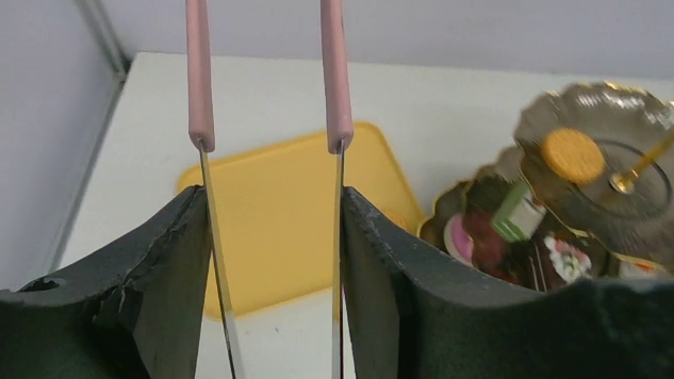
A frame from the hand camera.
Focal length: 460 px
[request] If the orange cookie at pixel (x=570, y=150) were slid straight up to the top edge of the photo, would it still be in the right half?
[reply] yes
[request] Which side border of the image, right or left, has less space between it and the orange cookie?
[reply] right
